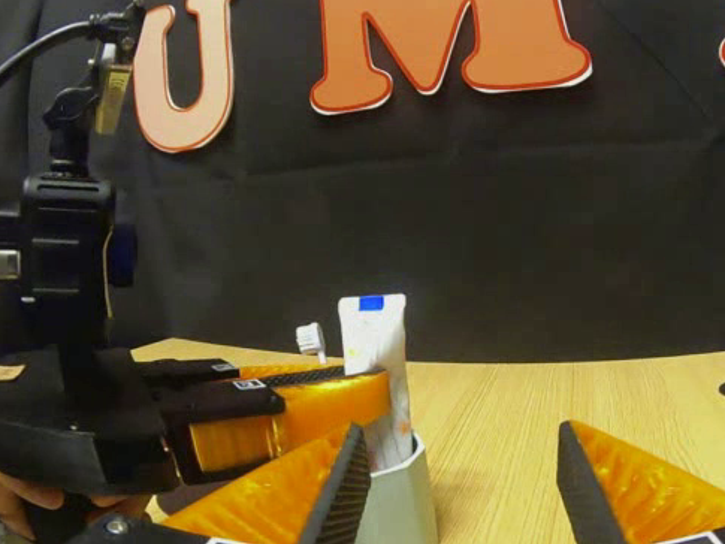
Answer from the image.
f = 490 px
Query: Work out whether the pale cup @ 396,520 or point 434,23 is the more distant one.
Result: point 434,23
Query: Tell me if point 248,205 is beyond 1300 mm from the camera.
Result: no
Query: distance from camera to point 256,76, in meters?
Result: roughly 0.681 m
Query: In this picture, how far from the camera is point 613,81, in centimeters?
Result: roughly 45.8 cm
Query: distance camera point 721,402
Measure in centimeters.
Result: roughly 36.9 cm
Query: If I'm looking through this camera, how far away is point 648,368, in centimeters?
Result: roughly 51.9 cm
